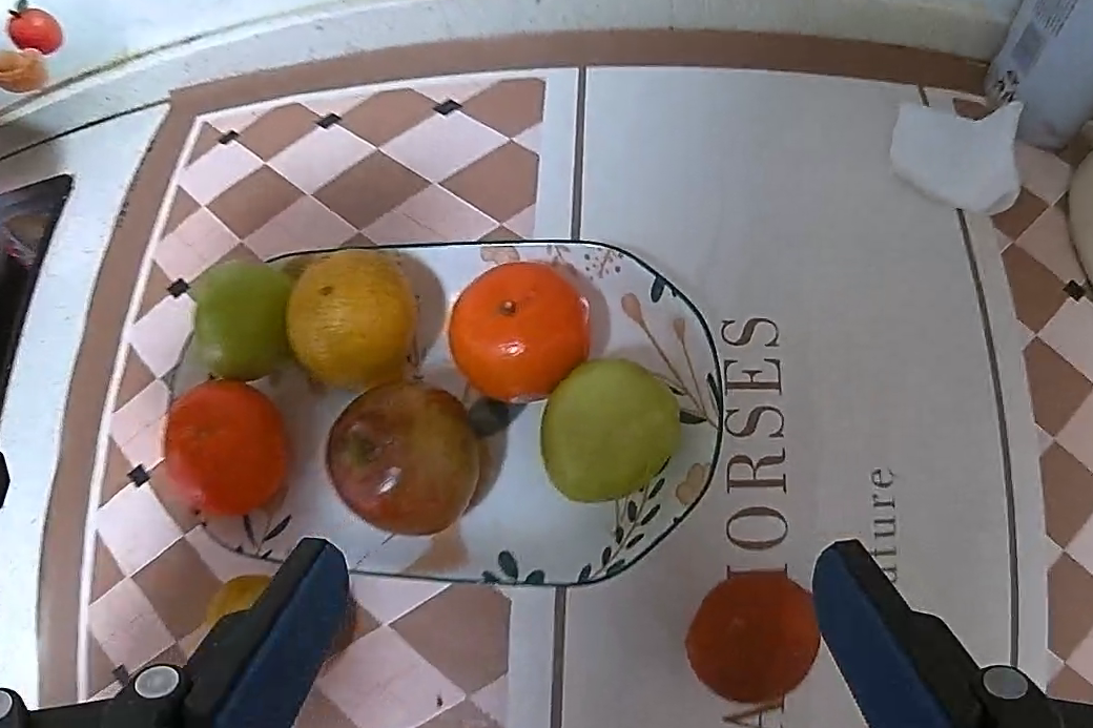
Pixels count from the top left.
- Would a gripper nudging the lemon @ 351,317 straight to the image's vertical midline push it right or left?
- Right
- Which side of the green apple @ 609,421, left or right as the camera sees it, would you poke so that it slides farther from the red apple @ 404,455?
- Left
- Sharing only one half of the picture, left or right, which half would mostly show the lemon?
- Left
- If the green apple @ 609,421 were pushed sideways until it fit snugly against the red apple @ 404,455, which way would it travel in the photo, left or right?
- Left
